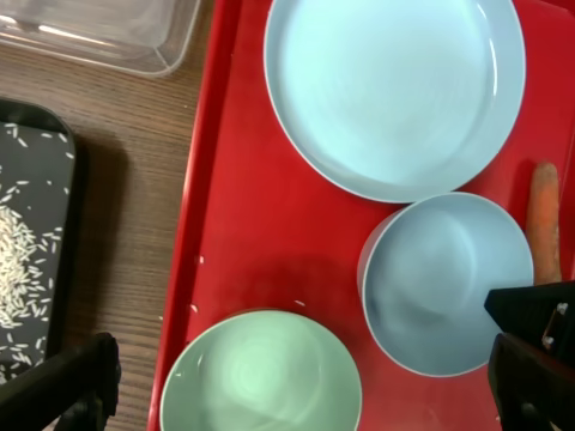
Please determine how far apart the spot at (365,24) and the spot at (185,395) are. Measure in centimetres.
27.2
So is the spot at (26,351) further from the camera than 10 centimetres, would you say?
Yep
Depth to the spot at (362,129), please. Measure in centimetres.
27.1
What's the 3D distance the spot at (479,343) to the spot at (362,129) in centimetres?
17.0
